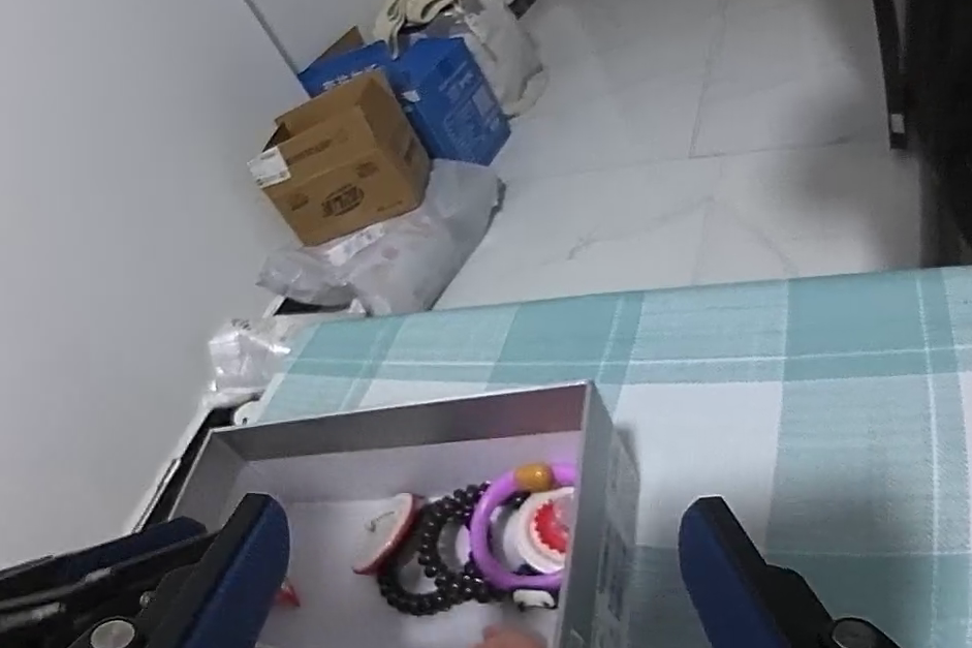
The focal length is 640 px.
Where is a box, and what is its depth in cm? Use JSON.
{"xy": [341, 164], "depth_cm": 106.9}
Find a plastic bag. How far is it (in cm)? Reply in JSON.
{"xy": [393, 267], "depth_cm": 105.7}
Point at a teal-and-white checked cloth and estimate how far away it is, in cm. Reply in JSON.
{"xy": [914, 439], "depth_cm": 18.8}
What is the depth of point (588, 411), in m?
0.19
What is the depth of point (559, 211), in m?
1.16
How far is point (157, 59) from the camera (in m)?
0.97
